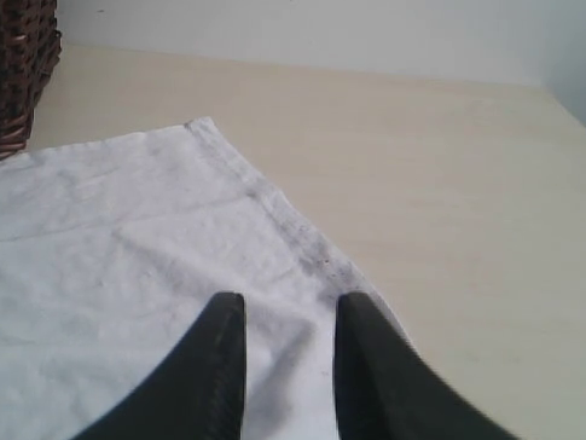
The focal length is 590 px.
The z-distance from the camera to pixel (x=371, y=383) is 8.6 cm.
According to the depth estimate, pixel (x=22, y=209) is 40.7 cm from the camera.
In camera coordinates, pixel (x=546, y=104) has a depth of 70.8 cm.
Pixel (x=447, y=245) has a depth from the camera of 45.6 cm.
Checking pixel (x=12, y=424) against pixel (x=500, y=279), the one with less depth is pixel (x=12, y=424).
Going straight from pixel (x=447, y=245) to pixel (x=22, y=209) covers 30.6 cm.
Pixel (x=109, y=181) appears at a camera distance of 45.1 cm.
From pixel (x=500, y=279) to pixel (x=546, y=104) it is 36.2 cm.
